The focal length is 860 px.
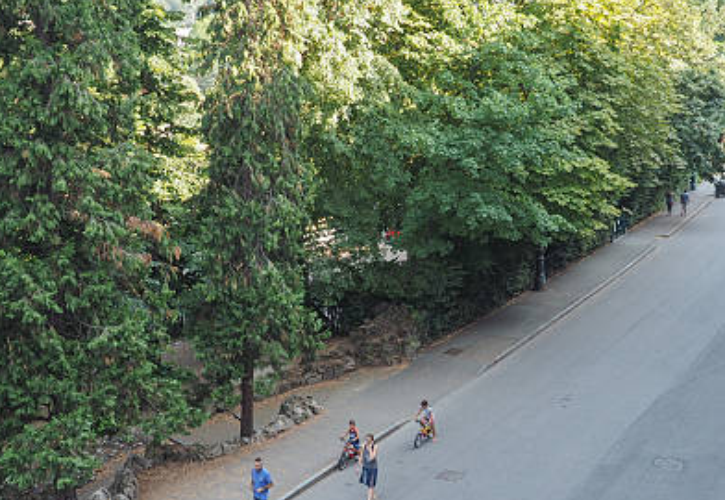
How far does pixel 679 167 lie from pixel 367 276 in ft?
77.7

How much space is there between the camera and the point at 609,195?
3542 cm

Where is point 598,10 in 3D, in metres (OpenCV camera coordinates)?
(7.98, -8.08, 29.67)

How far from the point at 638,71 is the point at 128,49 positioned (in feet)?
67.9

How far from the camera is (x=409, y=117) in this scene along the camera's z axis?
26.0m

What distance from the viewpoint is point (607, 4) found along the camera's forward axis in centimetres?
3085

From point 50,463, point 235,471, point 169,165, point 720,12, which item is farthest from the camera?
point 720,12

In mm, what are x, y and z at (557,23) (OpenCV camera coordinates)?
(6504, -7532, 29199)

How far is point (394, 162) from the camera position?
2536 centimetres

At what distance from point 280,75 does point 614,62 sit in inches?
565

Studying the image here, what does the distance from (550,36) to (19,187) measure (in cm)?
1872

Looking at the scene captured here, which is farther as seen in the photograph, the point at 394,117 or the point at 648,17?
the point at 648,17

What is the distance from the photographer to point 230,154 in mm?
19912

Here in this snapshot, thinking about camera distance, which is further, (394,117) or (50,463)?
(394,117)

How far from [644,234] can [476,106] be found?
22750mm

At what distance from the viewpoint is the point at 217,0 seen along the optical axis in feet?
65.5

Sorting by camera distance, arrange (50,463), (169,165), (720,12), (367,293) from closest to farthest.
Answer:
1. (50,463)
2. (169,165)
3. (367,293)
4. (720,12)

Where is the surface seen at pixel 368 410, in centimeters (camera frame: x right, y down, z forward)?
(17, 421, 2249)

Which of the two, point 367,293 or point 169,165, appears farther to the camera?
point 367,293

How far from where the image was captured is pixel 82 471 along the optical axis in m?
15.9

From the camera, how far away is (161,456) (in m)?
19.7

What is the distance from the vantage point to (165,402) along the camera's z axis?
58.2 ft

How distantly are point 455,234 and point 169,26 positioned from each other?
406 inches
